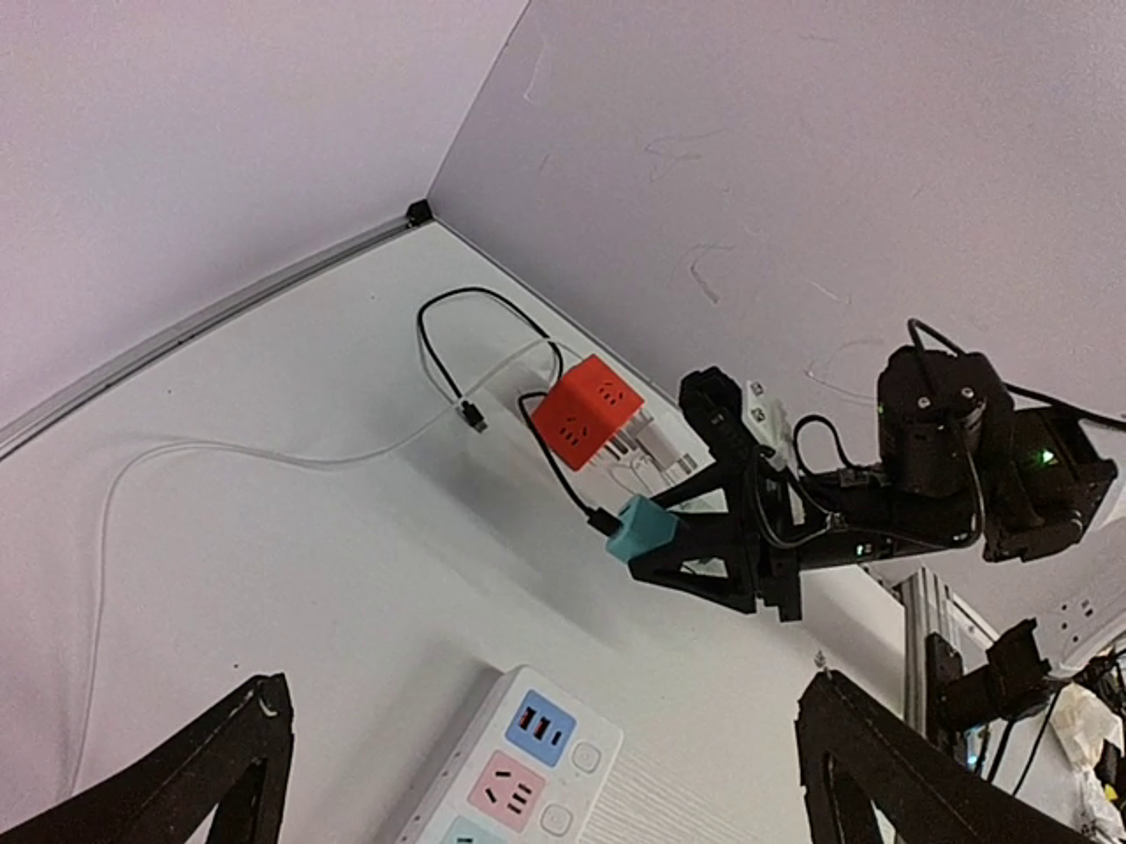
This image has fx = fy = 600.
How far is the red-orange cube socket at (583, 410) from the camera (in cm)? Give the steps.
Physical size ≈ 7.7 cm
Edge pixels: (549, 444), (618, 376)
Size in pixels = √((618 − 549)² + (444 − 376)²) = 97 px
Depth = focal length × physical size / size in pixels = 600 × 7.7 / 97 = 47.6 cm
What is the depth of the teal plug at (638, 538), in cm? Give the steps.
Physical size ≈ 4.1 cm
Edge pixels: (623, 562), (659, 506)
Size in pixels = √((659 − 623)² + (562 − 506)²) = 67 px
Depth = focal length × physical size / size in pixels = 600 × 4.1 / 67 = 36.7 cm
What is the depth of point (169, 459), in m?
0.312
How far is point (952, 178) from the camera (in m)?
0.425
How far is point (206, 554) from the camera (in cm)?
29.0
